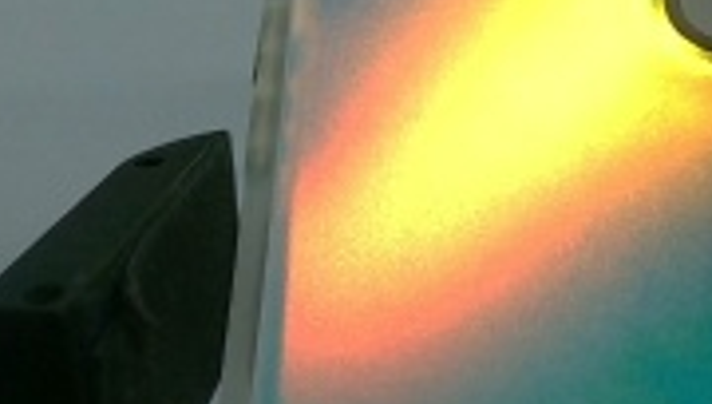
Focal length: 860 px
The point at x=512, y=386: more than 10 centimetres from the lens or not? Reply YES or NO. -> NO
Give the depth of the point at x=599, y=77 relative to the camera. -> 9 centimetres
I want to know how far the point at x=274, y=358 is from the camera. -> 8 centimetres
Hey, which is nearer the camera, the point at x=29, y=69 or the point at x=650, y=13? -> the point at x=650, y=13
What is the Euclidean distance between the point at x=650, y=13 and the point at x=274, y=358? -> 5 centimetres
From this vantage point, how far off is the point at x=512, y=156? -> 8 centimetres
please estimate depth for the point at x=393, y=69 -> 9 centimetres
